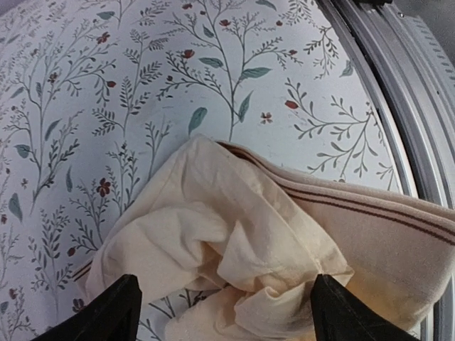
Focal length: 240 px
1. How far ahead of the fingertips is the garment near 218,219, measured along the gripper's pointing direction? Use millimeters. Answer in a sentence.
Along the tool axis, the garment near 218,219 sits beyond the tool tip by 44mm.
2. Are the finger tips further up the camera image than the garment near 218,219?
No.
